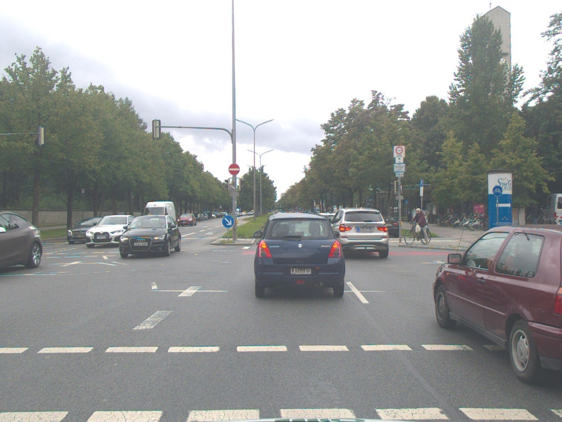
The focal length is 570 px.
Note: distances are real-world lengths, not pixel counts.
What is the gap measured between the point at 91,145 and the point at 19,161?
16.2 feet

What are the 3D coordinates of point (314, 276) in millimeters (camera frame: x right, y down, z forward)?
(573, 1079, 9729)

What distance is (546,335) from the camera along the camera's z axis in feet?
15.5

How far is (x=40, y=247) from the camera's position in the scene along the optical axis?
55.8 ft

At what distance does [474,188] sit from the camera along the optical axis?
43.9 metres

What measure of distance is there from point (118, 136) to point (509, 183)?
106 feet

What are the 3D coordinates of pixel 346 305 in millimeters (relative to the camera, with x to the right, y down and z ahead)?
(1090, 1499, 9489)

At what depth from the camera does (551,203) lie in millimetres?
34330

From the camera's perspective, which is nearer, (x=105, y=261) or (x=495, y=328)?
(x=495, y=328)

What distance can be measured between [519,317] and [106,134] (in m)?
47.5

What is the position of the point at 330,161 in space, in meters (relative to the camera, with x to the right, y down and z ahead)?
(5.13, -4.85, 58.57)

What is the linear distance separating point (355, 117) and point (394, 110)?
9608 millimetres

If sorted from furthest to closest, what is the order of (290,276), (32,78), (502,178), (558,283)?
1. (32,78)
2. (502,178)
3. (290,276)
4. (558,283)

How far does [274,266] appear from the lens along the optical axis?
9.74m

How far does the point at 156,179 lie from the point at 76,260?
4728 cm

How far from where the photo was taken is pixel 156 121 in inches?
1180

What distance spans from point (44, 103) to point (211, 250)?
923 inches

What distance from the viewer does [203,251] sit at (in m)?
22.2

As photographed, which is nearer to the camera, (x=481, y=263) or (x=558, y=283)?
(x=558, y=283)

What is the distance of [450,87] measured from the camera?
6353cm

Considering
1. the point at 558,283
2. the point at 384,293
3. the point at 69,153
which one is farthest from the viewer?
the point at 69,153

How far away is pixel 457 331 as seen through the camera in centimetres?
724

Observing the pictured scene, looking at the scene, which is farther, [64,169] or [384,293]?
[64,169]
